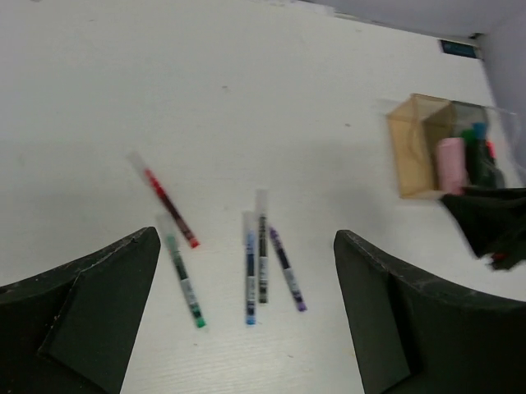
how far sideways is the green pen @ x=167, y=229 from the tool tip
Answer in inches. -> Left: 4.1 inches
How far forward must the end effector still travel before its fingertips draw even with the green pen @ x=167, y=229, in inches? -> Approx. 5.4 inches
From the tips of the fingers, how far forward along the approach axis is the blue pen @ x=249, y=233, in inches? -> Approx. 6.0 inches
